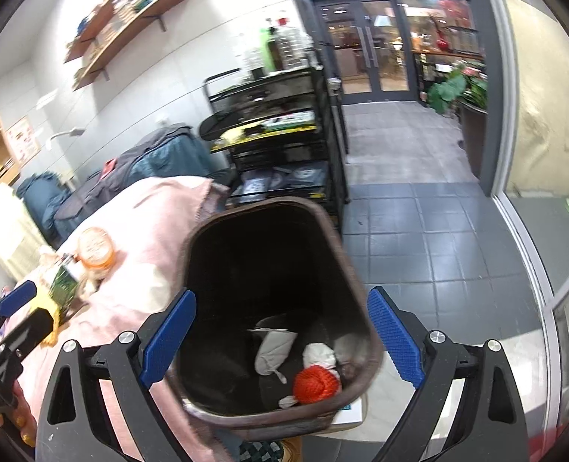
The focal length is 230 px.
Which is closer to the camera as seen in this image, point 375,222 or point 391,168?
point 375,222

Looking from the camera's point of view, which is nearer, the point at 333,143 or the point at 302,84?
the point at 302,84

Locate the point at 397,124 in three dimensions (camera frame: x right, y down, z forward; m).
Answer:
(1.437, -1.349, 2.429)

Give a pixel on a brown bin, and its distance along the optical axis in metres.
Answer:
(274, 323), 0.525 metres

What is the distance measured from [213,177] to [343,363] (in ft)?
3.217

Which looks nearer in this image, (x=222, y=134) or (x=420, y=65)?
(x=222, y=134)

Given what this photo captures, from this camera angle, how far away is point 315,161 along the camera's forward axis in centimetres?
74.6

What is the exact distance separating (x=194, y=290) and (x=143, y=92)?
5.048ft

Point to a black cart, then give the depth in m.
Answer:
(278, 136), 0.581 m

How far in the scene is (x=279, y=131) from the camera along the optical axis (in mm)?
561

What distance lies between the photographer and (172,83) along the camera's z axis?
105.2 cm

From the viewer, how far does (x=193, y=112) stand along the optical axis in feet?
3.874

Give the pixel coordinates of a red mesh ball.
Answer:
(316,384)

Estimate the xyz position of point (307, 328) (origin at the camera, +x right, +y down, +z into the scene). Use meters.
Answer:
(0.053, 0.227, 0.499)

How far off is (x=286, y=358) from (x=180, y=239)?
0.334 m

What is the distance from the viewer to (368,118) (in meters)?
2.817

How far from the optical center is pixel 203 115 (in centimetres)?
117.9

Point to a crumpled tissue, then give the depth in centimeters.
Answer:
(319, 355), 42.7 centimeters

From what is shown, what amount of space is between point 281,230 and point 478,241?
1.089 meters

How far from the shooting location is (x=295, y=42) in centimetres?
50.4

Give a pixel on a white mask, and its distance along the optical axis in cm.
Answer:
(273,351), 40.0 cm

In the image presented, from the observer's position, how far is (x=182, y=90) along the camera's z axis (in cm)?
108.2
